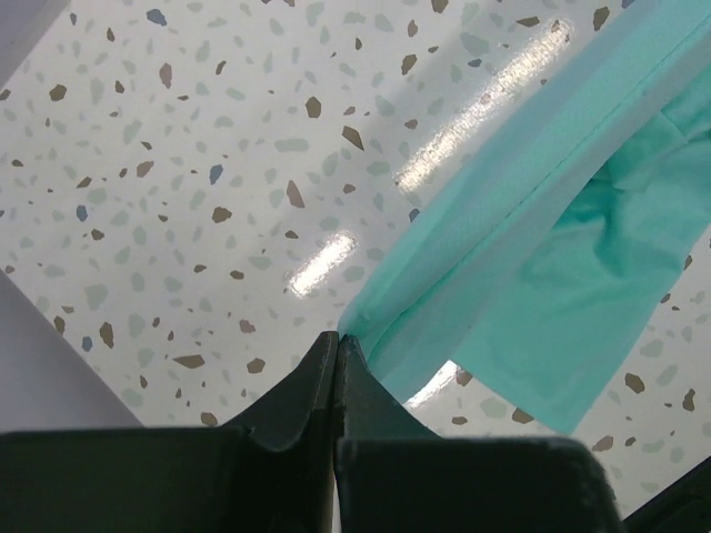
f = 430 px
Question: Would you say point (207, 181) sits under 30 inches away from the camera?
Answer: Yes.

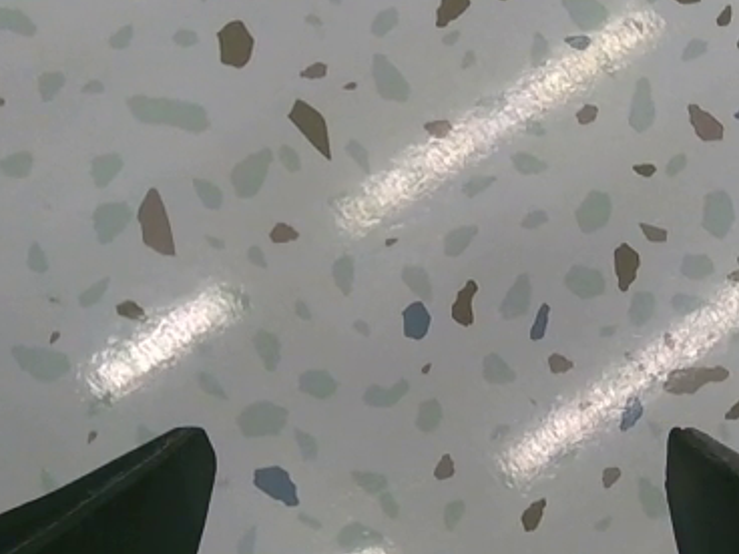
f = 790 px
Question: Would you say point (79, 93) sits under 5 inches away from the camera?
Answer: No.

